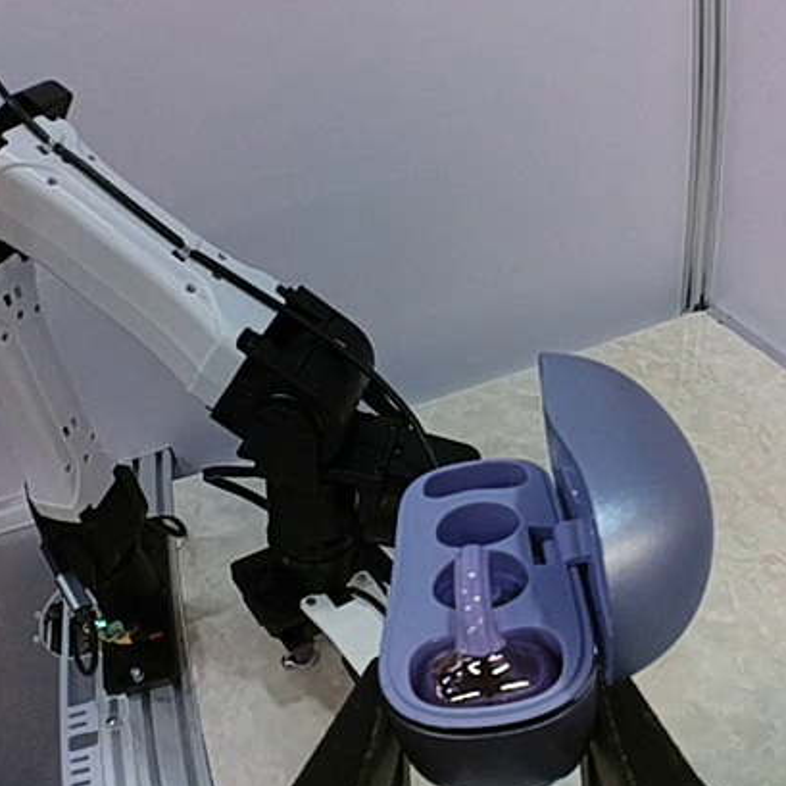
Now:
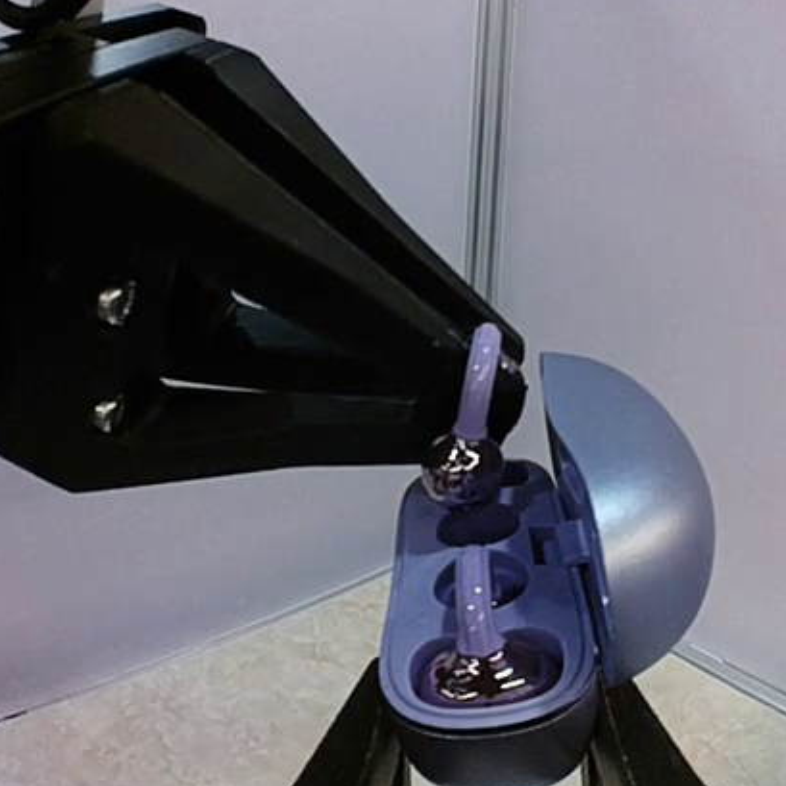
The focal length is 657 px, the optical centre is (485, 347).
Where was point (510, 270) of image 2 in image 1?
[736, 46]
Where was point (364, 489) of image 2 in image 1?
[595, 255]
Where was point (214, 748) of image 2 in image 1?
hidden
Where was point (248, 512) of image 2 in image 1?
[483, 268]
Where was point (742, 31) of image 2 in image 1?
out of view
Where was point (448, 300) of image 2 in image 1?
moved
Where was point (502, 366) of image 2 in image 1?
moved
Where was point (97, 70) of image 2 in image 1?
moved
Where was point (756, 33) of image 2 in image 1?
out of view
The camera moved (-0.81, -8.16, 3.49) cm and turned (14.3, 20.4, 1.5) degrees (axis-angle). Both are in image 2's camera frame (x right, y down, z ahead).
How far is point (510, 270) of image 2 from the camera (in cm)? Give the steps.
In image 1: (736, 46)
Lens distortion: too large to triangulate
Depth ~ 78.7 cm
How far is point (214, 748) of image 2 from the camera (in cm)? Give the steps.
In image 1: hidden, so can't triangulate
Depth ~ 48.6 cm
